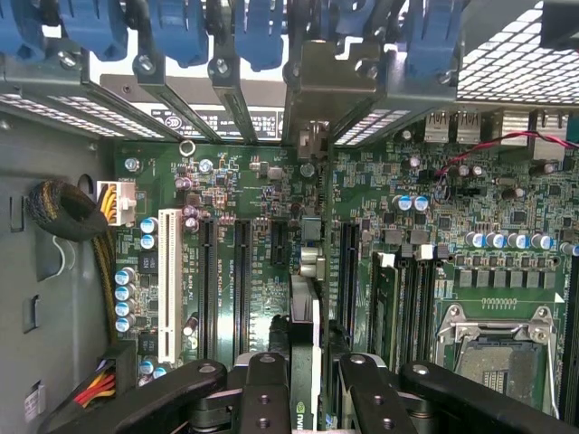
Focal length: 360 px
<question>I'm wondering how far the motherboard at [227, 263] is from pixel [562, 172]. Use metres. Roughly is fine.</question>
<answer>roughly 0.21 metres</answer>
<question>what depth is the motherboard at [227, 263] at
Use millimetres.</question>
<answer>roughly 208 millimetres</answer>
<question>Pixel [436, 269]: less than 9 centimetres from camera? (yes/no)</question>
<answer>no</answer>
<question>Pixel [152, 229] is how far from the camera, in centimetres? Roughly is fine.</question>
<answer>roughly 20 centimetres</answer>
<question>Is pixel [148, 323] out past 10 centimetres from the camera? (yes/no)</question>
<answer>yes</answer>
